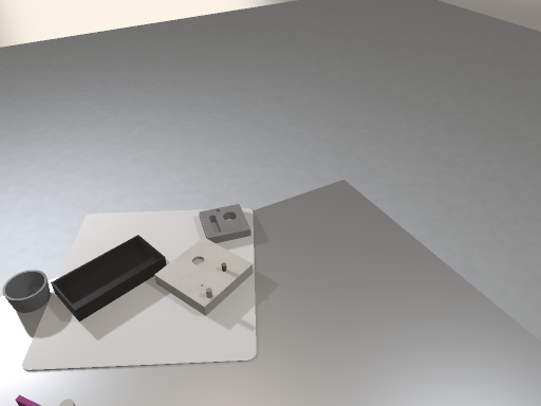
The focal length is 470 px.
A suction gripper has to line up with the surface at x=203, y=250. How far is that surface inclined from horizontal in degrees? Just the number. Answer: 0
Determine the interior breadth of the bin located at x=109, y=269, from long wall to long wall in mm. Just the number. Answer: 102
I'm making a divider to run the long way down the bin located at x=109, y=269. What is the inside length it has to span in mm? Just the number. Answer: 211
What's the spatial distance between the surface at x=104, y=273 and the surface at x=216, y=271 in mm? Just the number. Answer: 261
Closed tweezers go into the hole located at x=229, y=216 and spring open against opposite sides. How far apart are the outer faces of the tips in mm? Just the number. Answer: 35
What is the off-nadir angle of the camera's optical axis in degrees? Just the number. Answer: 53
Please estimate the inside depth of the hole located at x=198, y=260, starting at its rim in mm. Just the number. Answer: 8
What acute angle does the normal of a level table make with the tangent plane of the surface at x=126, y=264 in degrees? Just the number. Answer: 90
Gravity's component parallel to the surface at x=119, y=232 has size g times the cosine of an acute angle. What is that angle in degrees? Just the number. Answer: 90
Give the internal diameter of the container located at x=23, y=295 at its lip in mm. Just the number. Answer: 77
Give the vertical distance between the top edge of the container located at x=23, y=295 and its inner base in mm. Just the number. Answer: 42
